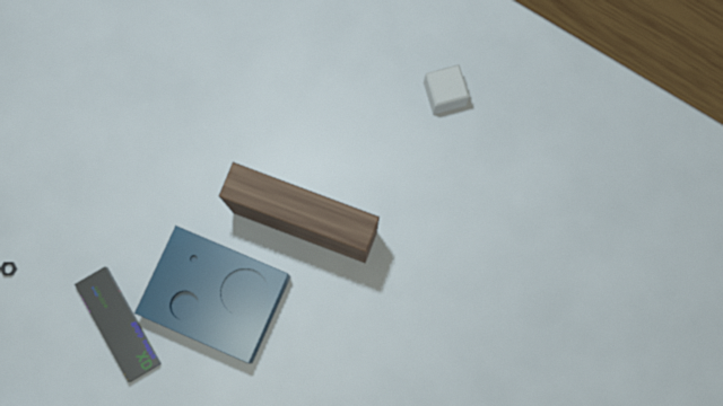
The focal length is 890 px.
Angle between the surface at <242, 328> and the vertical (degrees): 90
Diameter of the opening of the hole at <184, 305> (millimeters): 20
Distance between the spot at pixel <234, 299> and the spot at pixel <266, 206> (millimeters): 78
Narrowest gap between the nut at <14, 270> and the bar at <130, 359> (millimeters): 44
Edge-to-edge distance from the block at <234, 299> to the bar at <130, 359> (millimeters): 4
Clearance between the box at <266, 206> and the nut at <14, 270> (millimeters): 155
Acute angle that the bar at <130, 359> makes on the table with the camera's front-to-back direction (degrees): 32
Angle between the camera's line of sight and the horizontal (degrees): 80
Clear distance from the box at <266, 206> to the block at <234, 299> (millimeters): 25
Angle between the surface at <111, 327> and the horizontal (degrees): 0
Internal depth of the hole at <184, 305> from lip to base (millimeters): 8
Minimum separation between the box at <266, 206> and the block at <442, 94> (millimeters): 94
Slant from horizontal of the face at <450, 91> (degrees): 0
